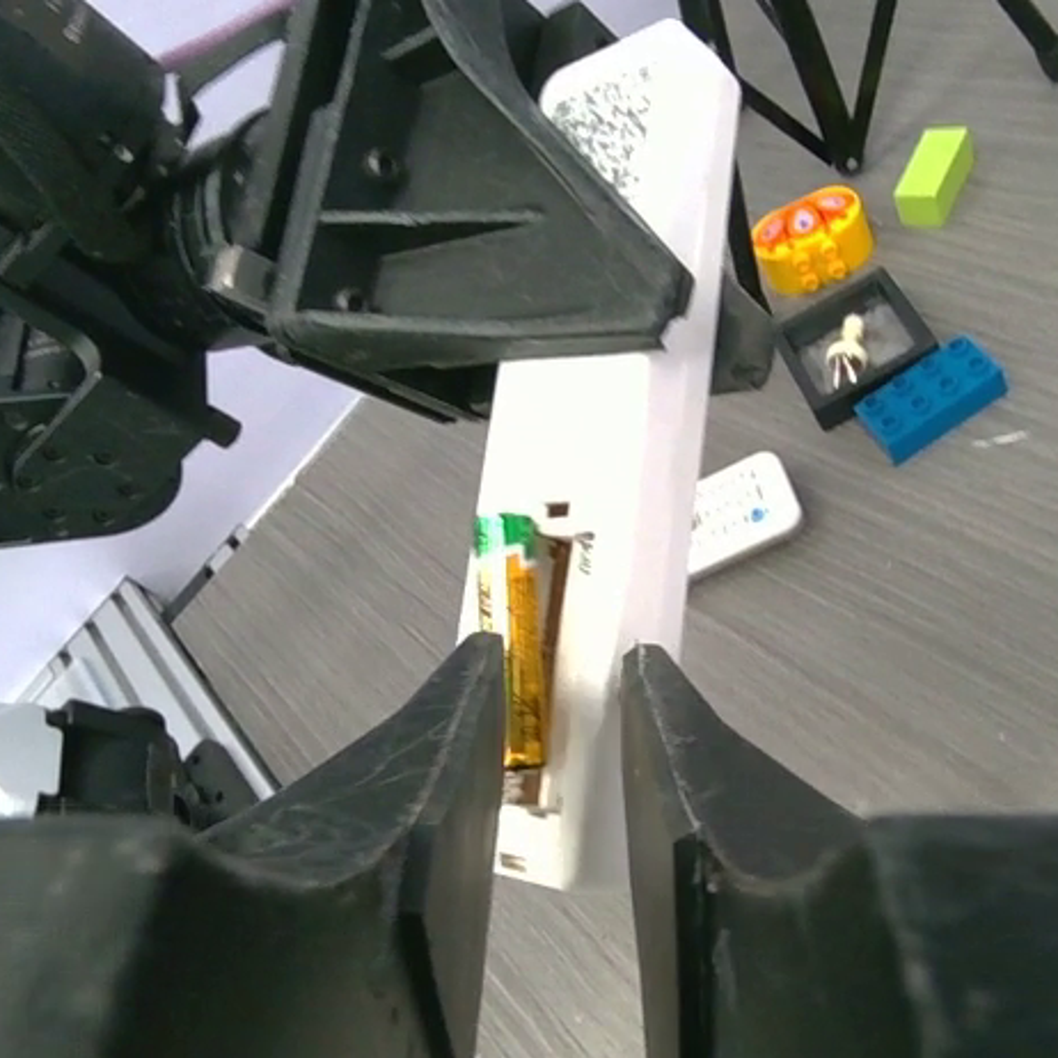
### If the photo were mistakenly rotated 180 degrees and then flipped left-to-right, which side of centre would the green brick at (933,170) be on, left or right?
right

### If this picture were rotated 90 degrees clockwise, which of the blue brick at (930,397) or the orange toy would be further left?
the blue brick

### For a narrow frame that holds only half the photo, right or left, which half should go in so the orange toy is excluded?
left

